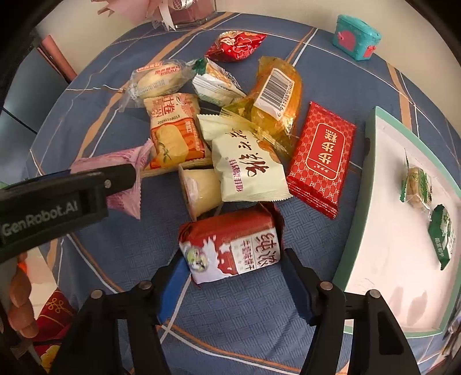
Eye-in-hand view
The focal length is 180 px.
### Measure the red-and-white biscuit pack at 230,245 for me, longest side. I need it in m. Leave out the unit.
0.064

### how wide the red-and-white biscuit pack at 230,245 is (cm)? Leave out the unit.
4.1

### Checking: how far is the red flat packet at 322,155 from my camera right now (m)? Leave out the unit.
0.142

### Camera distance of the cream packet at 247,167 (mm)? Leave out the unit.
116

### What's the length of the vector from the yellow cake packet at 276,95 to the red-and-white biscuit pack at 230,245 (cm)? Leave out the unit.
12.0

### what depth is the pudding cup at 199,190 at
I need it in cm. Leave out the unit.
11.9

